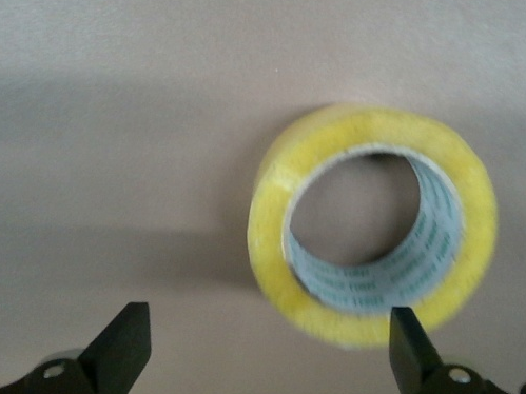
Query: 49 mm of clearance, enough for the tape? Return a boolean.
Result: False
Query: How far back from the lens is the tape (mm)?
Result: 185 mm
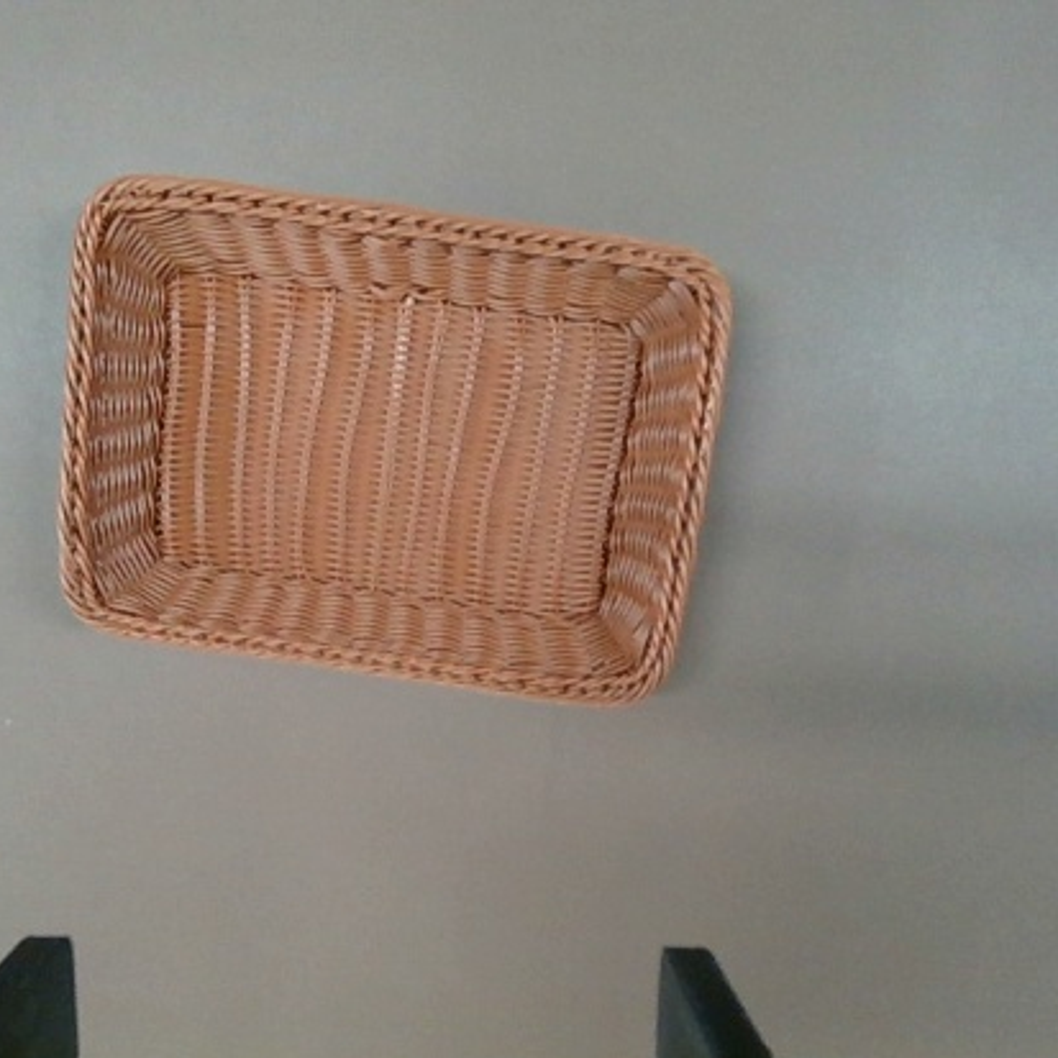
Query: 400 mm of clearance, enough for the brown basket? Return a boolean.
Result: True
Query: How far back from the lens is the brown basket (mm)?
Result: 572 mm
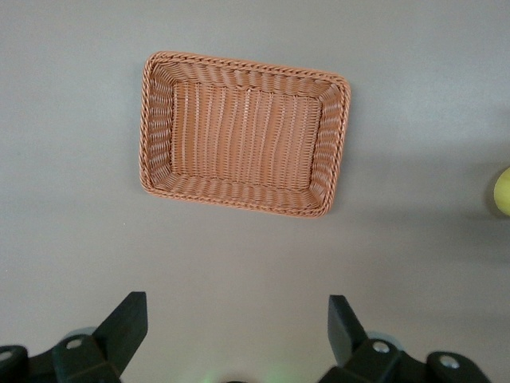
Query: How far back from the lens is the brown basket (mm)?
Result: 566 mm
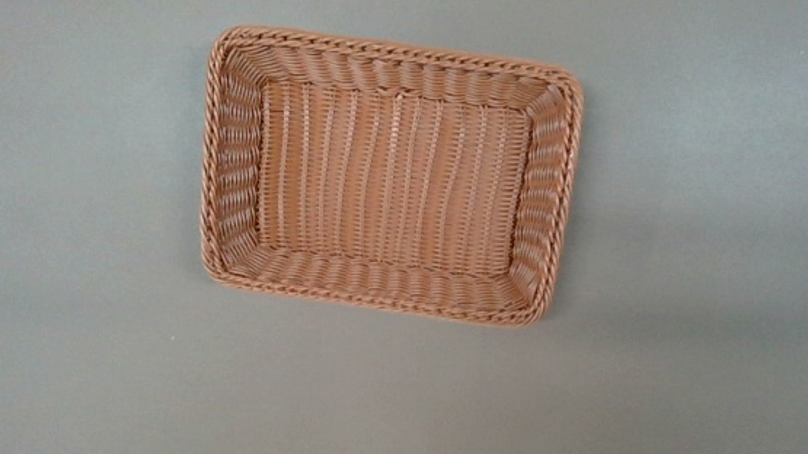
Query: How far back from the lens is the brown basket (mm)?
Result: 571 mm
